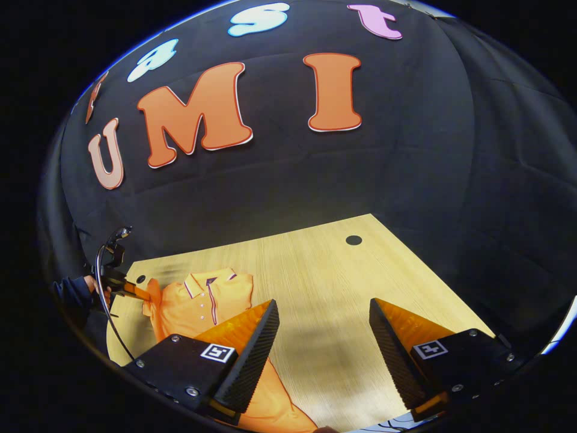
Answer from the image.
Could you estimate how much farther the spot at pixel column 422, row 177 is from the camera than the shirt near column 203, row 304, in centimetres? Round it. Say it as you would aloud.
=> Twelve centimetres.
